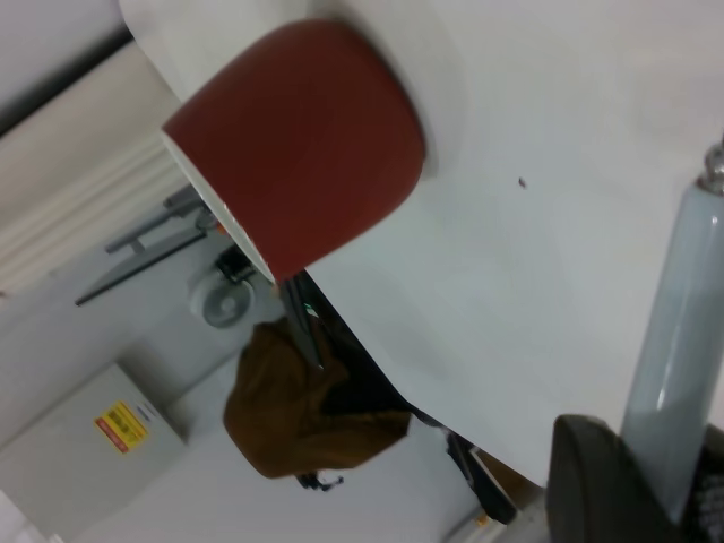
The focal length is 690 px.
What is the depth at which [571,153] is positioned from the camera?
0.212 metres

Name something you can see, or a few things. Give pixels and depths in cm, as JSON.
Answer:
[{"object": "blue spoon", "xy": [683, 339], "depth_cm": 10.5}]

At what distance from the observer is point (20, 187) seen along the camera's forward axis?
0.915 metres

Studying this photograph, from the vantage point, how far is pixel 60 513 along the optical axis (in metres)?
2.991

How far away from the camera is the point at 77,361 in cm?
296.6

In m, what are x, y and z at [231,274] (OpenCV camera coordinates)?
(-0.544, -0.020, 2.982)

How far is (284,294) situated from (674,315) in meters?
1.396

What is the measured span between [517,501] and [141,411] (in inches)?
68.27

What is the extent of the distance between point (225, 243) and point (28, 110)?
86.34 inches

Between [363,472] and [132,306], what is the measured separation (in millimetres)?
1343

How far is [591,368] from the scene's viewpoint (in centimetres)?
31.0

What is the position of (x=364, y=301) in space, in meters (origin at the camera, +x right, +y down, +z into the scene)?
(0.008, 0.022, 0.672)

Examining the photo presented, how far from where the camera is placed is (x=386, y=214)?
12.32 inches

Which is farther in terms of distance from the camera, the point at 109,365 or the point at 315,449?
the point at 109,365

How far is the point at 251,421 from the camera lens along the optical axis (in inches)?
93.81

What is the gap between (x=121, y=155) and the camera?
3.100 ft

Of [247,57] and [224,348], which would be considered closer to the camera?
[247,57]

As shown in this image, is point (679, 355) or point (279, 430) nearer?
point (679, 355)
